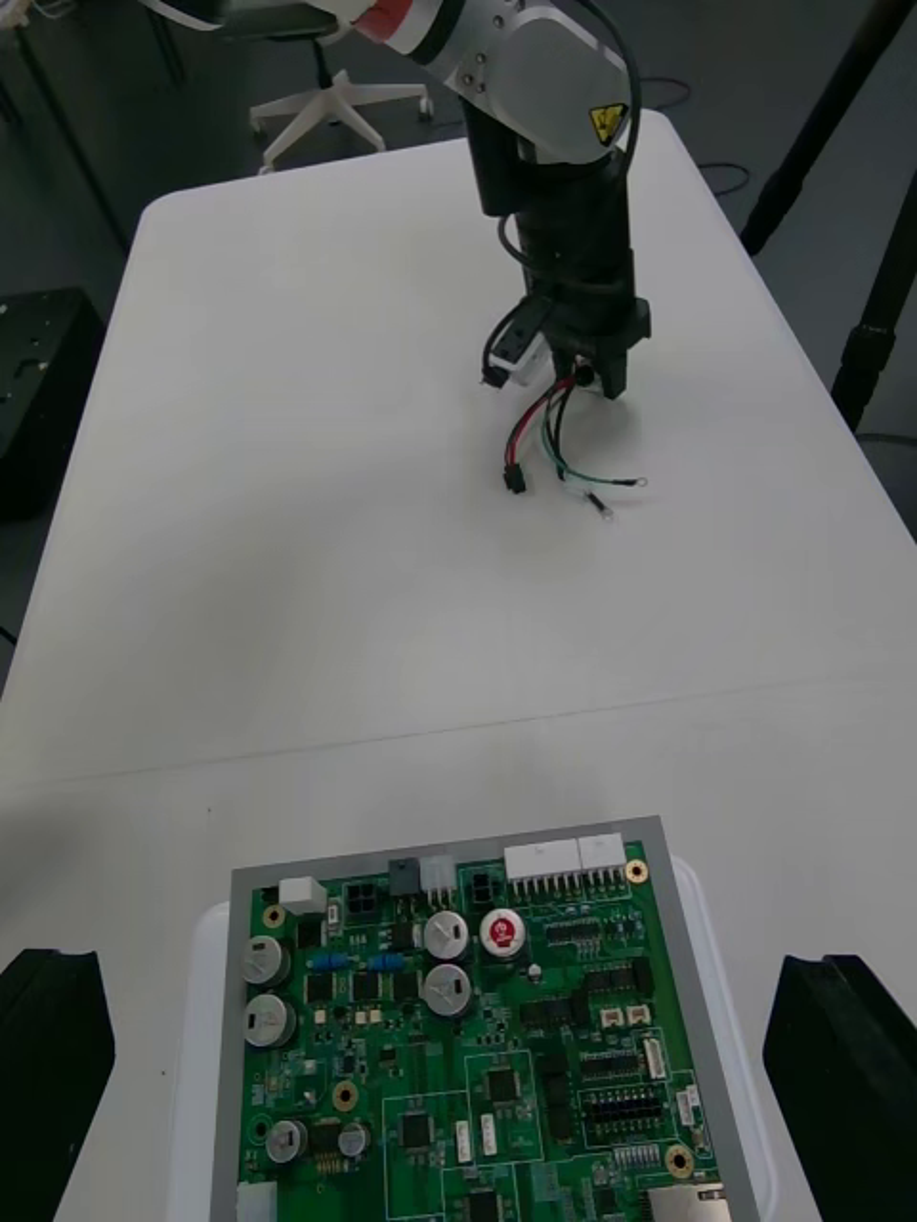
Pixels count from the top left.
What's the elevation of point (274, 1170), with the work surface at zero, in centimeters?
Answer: Around 12.3cm
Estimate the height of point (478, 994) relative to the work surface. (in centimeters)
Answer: Around 12.6cm
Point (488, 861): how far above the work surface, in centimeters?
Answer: Around 13.4cm
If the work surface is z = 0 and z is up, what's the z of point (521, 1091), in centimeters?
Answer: Around 12.3cm
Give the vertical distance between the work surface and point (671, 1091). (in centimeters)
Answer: Around 12.4cm
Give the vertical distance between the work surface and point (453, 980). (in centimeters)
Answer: Around 14.2cm
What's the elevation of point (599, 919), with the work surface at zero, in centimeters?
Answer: Around 12.7cm
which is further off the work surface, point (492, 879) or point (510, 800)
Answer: Point (492, 879)
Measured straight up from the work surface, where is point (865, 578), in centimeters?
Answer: Around 0.0cm
